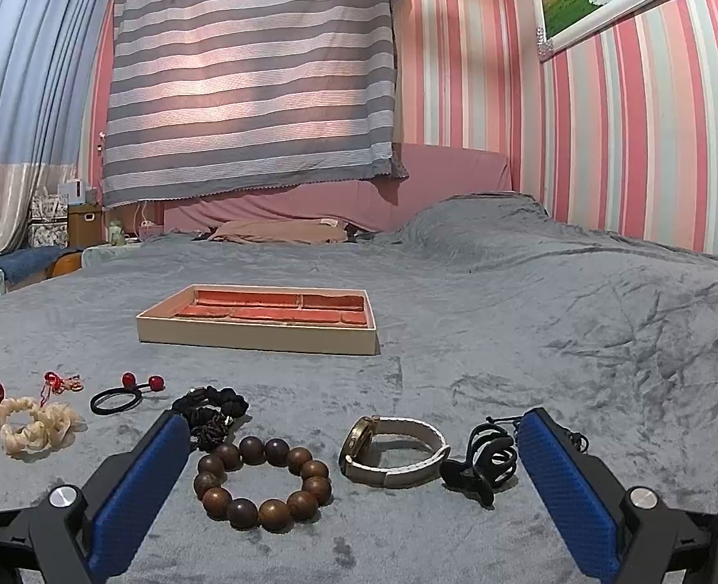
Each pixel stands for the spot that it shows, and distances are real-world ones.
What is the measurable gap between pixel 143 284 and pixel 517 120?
215.4 cm

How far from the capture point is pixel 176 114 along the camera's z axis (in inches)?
76.64

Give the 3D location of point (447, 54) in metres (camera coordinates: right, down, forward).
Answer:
(0.550, -1.460, 2.111)

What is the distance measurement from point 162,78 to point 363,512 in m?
2.451

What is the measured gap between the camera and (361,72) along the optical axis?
1.968m

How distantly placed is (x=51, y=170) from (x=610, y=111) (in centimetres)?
299.8

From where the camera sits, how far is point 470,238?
1.217 meters

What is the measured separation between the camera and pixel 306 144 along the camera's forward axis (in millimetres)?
2047

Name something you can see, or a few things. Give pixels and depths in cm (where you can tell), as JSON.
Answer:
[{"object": "bed cover", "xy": [640, 375], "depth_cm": 37.6}, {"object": "black hair clip", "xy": [483, 462], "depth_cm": 24.3}, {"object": "white-strap watch", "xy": [394, 451], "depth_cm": 30.4}, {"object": "wooden bead bracelet", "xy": [263, 491]}]

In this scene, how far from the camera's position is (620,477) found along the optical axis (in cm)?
24.1

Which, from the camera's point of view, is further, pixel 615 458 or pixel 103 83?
pixel 103 83

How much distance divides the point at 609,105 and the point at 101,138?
2.798 metres

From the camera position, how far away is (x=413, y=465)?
26.9cm

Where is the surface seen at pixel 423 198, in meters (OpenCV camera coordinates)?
(0.356, -0.513, 2.147)

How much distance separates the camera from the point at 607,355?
429 mm

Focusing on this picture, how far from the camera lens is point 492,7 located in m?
2.038

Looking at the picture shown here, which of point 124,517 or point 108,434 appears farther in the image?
point 108,434

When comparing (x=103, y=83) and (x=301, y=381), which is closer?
(x=301, y=381)
